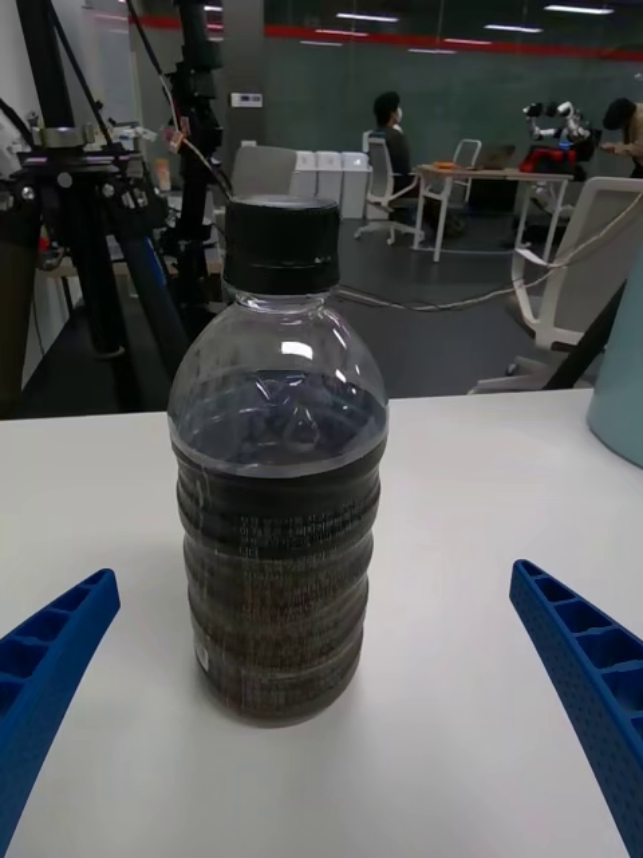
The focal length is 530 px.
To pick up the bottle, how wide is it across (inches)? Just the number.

2.3

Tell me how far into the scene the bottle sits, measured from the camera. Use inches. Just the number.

5.4

